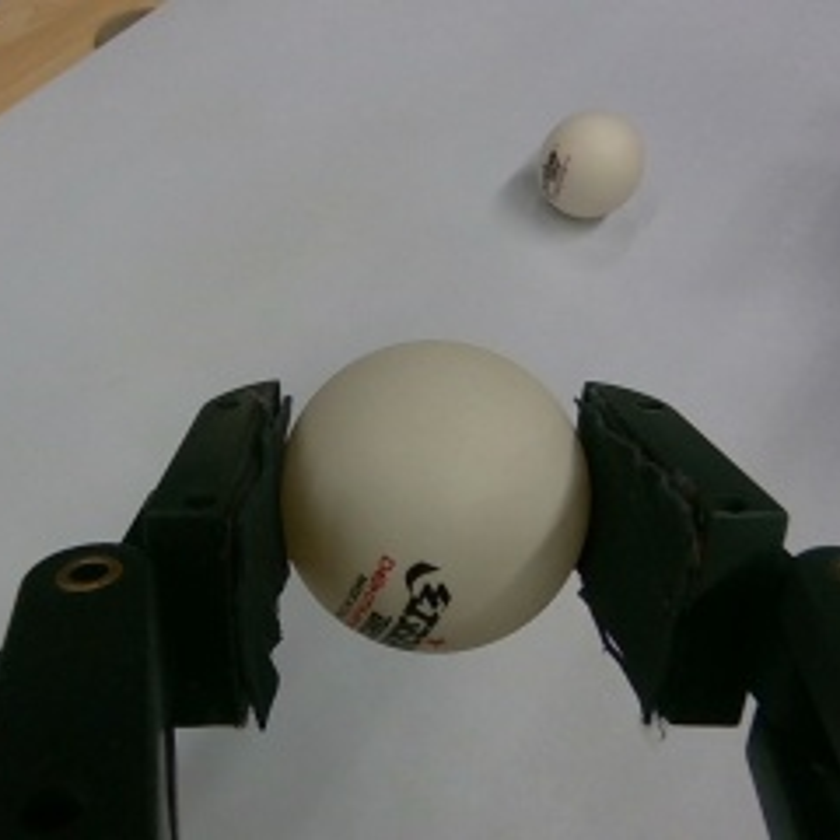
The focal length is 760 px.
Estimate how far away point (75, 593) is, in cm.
7.1
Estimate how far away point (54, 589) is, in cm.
7.1
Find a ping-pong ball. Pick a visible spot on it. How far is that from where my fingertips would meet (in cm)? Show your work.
Where the fingertips would meet: pixel (425, 471), depth ≈ 11.4 cm
Ping-pong ball: pixel (589, 162), depth ≈ 28.1 cm
Ahead = object depth − fingertip depth = 28.1 − 11.4 = 16.7 cm
Right of the fingertips ≈ 7.5 cm
Down from the fingertips ≈ -10.3 cm
Straight-line distance = √(ahead² + right² + down²) = √(16.7² + 7.5² + (-10.3)²) = 21.0 cm
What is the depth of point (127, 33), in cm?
36.5
